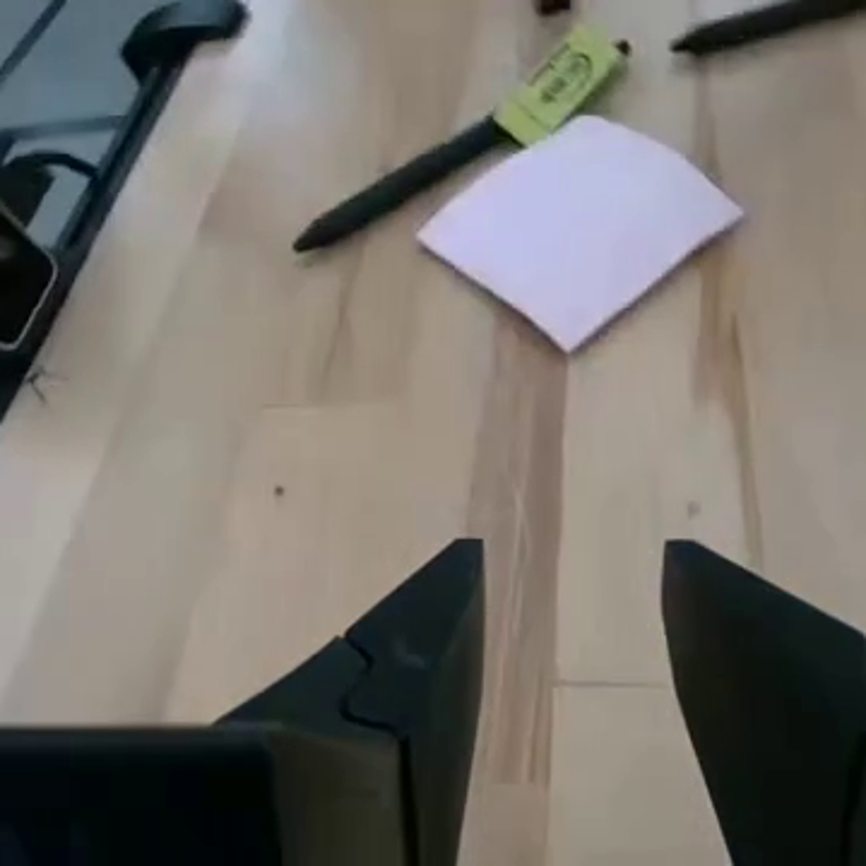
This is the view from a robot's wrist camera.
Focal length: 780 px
How far should the end effector advance along its axis to be level with the yellow-green eraser seen at (585, 58)? Answer in a sentence.
The along-axis distance from the fingertips to the yellow-green eraser seen at (585, 58) works out to 8.2 inches.

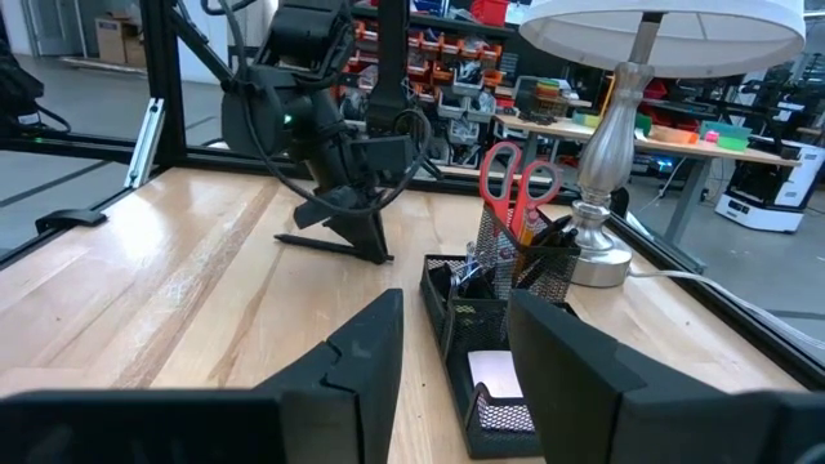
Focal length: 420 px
How far should the end effector advance along its axis to be level with the red-handled scissors seen at (529, 201)? Answer in a sentence.
The along-axis distance from the fingertips to the red-handled scissors seen at (529, 201) works out to 11.6 inches.

